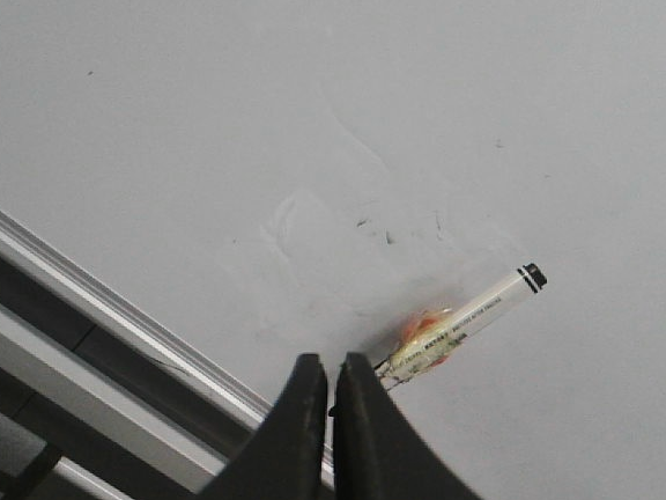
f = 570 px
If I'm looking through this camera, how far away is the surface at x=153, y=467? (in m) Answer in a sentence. In this image, the depth of the surface at x=153, y=467 is roughly 0.341 m.
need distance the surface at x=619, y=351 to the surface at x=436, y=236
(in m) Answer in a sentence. From the surface at x=619, y=351 to the surface at x=436, y=236 it is 0.129 m.
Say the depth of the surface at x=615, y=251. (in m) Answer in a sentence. Measured from the camera, the surface at x=615, y=251 is 0.307 m away.
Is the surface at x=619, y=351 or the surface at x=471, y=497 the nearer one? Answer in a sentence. In the depth comparison of the surface at x=619, y=351 and the surface at x=471, y=497, the closer one is the surface at x=471, y=497.
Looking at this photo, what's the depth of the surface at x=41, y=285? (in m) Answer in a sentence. Relative to the camera, the surface at x=41, y=285 sits at a depth of 0.297 m.
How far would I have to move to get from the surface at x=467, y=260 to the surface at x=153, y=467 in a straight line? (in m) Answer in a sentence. Between the surface at x=467, y=260 and the surface at x=153, y=467, the distance is 0.217 m.
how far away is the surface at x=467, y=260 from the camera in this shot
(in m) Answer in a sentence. The surface at x=467, y=260 is at a depth of 0.306 m.
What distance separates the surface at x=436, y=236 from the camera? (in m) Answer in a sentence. The camera sees the surface at x=436, y=236 at a depth of 0.300 m.
